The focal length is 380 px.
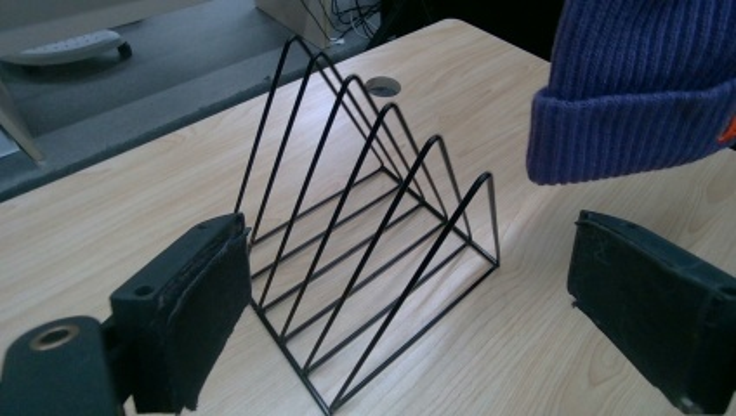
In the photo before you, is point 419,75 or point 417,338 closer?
point 417,338

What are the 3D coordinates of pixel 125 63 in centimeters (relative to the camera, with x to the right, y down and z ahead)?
(-99.5, -59.6, 153.2)

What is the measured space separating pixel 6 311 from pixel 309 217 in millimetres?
249

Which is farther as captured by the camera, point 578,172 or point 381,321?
point 381,321

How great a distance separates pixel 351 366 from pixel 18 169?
138.1cm

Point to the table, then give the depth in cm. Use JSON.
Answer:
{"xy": [131, 226], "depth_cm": 35.0}

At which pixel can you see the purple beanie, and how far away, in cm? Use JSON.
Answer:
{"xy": [634, 85], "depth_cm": 21.0}

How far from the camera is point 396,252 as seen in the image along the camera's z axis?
344 millimetres

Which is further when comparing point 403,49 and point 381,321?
point 403,49

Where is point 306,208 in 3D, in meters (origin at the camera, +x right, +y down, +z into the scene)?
(-0.061, 0.001, 0.372)

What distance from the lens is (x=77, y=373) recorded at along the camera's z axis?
0.051 m

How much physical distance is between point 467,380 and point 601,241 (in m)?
0.238

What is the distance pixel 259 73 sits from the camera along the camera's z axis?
152.8cm

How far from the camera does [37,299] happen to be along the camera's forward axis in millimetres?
302

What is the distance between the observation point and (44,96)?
137.6cm

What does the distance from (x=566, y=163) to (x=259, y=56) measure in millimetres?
1623

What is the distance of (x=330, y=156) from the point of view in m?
0.419

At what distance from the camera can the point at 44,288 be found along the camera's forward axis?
307 mm

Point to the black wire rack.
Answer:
[374,252]

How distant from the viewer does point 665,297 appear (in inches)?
2.34
